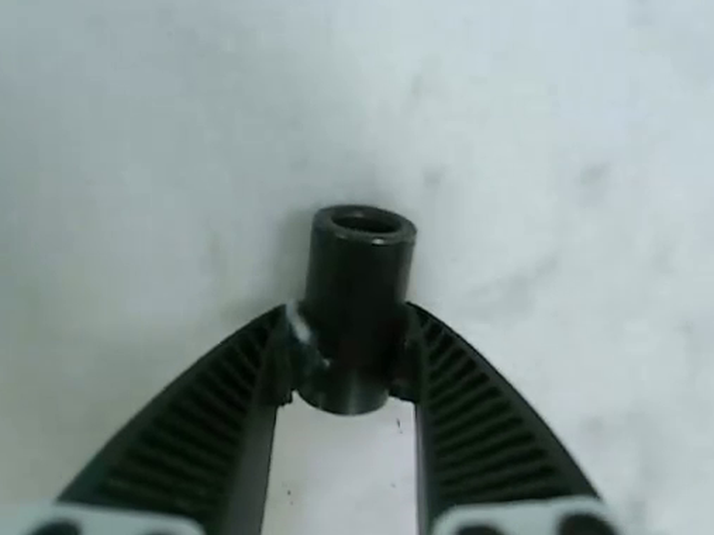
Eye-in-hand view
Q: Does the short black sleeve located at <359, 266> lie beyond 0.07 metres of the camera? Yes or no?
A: Yes
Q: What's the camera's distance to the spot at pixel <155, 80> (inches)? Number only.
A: 4.7
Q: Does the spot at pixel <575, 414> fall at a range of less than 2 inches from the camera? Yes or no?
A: No
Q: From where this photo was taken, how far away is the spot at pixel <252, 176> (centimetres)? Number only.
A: 12.2
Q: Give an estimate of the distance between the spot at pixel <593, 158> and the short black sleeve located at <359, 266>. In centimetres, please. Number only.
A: 4.6
